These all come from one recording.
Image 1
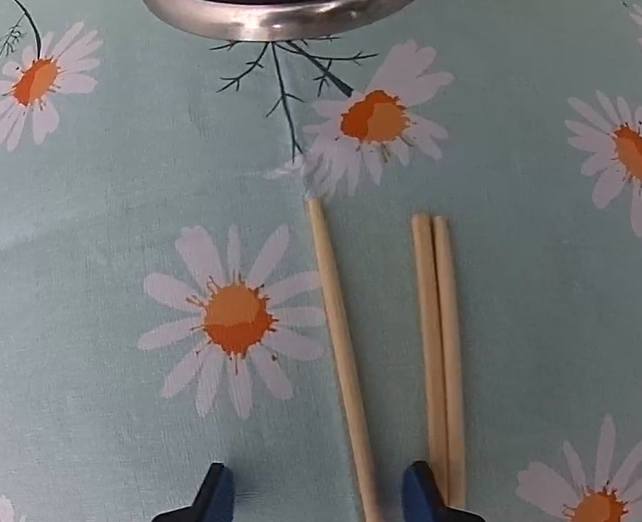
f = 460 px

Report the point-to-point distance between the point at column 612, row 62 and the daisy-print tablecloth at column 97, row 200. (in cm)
About 20.4 centimeters
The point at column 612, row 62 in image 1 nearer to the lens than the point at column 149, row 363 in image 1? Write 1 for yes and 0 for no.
0
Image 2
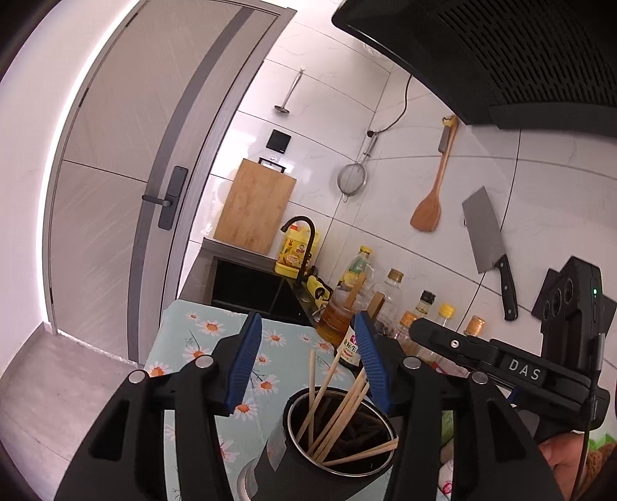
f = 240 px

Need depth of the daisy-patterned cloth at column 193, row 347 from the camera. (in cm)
About 39.2 centimeters
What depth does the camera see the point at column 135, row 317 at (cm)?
About 97.2 centimeters
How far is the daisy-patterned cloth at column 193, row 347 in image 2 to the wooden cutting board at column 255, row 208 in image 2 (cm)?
About 69.9 centimeters
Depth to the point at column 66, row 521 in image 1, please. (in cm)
About 11.2 centimeters
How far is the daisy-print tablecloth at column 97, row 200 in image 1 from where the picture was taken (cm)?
About 13.6 centimeters
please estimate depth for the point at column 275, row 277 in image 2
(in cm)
About 102.6 centimeters
